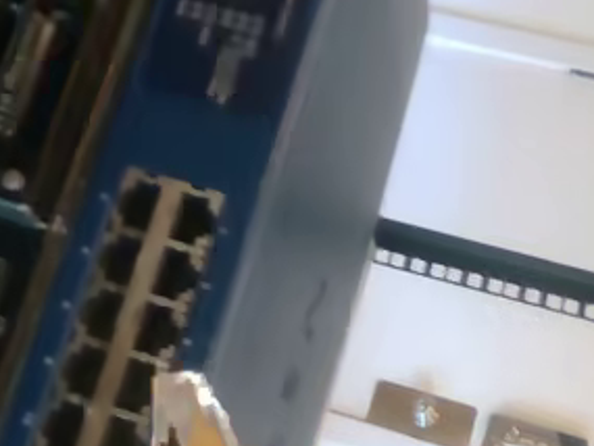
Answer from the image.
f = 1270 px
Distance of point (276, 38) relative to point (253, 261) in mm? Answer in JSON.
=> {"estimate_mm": 55}
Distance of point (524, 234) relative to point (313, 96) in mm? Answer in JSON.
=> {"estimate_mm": 1935}
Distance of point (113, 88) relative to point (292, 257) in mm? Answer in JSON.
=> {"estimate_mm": 79}
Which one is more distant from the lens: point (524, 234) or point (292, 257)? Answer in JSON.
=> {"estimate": "point (524, 234)"}
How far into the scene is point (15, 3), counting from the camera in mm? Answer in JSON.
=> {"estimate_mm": 307}
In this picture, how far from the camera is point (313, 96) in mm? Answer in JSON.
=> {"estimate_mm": 328}
